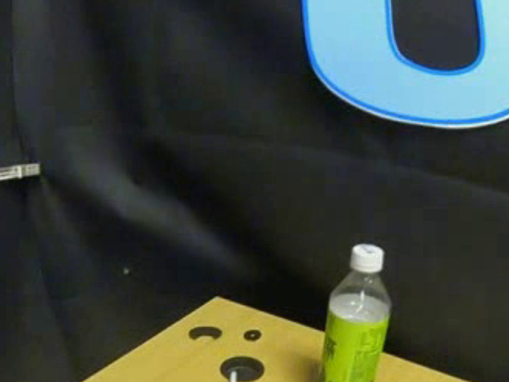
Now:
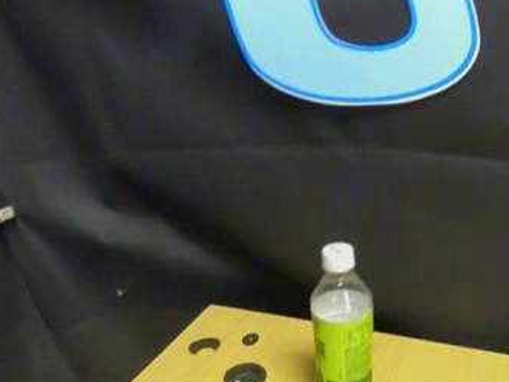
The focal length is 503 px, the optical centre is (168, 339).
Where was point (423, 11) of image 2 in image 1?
[493, 46]
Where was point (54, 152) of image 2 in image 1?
[96, 119]
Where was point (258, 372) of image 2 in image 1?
[256, 366]
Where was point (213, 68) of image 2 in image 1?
[276, 64]
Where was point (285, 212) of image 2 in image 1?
[312, 216]
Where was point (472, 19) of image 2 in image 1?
out of view
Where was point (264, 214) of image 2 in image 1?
[289, 214]
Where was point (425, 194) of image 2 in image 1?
[455, 219]
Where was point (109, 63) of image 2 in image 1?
[174, 42]
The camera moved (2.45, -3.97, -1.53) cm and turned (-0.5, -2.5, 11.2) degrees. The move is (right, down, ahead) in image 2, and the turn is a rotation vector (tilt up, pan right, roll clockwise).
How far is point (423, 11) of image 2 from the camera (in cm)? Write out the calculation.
In image 1: (493, 46)
Lens distortion: too large to triangulate
Estimated depth ≈ 38.6 cm
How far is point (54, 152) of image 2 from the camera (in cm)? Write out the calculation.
In image 1: (96, 119)
Lens distortion: too large to triangulate
Estimated depth ≈ 79.6 cm
